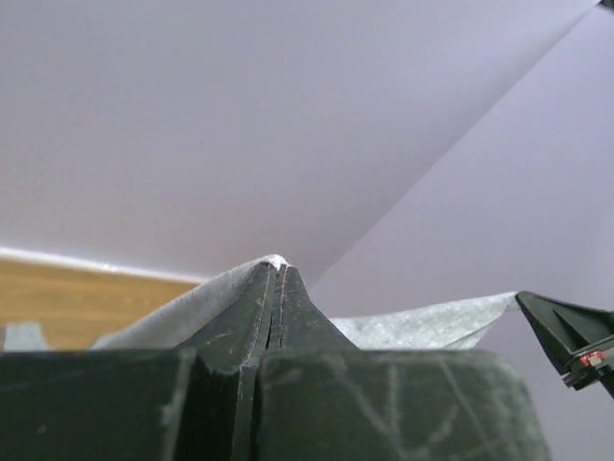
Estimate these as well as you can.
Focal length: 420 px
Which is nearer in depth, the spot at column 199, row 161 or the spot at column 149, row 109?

The spot at column 149, row 109

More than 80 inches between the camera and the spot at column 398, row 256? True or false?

False

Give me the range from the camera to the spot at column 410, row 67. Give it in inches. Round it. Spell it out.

Thirty inches

